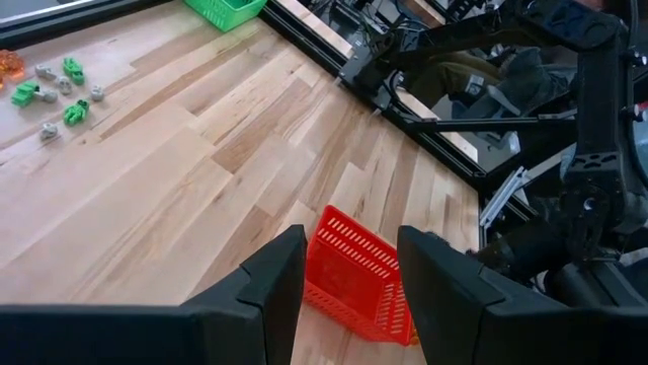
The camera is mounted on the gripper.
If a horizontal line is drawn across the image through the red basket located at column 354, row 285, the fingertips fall above it.
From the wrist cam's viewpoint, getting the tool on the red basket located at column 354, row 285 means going down.
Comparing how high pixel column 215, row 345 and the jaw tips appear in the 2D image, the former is lower.
